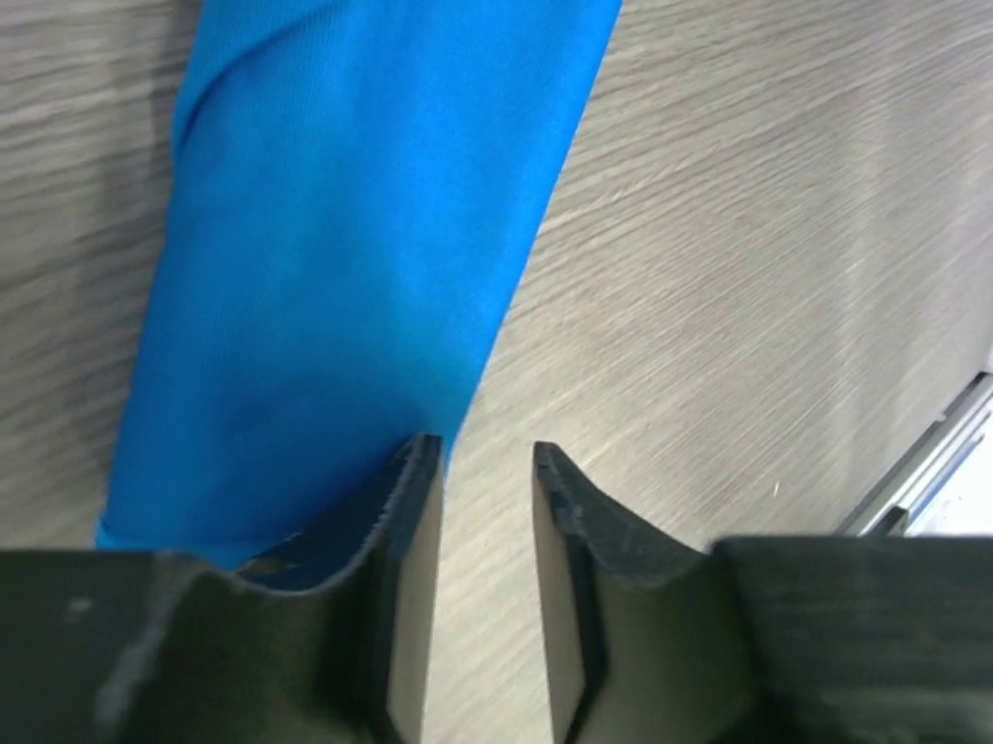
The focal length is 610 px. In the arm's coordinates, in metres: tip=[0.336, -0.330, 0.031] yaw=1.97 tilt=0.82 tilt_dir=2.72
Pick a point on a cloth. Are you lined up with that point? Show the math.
Cloth: at (370, 148)
Spot straight below the gripper: (465, 438)
Offset right in the picture ≈ -0.023 m
Offset up in the picture ≈ 0.069 m
Picture right, in the arm's axes = (cos(yaw), sin(yaw)) = (cos(1.97), sin(1.97)) = (-0.389, 0.921)
Picture up, in the arm's axes = (-sin(yaw), cos(yaw)) = (-0.921, -0.389)
Move = offset right * picture right + offset up * picture up = -0.023 * (-0.389, 0.921) + 0.069 * (-0.921, -0.389) = (-0.055, -0.048) m
Goal = tip + move = (0.336, -0.330) + (-0.055, -0.048) = (0.281, -0.378) m
Distance to move = sqrt((-0.055)^2 + (-0.048)^2) = 0.073 m
Lined up (within 0.02 m)? 0.073 >= 0.02, so no
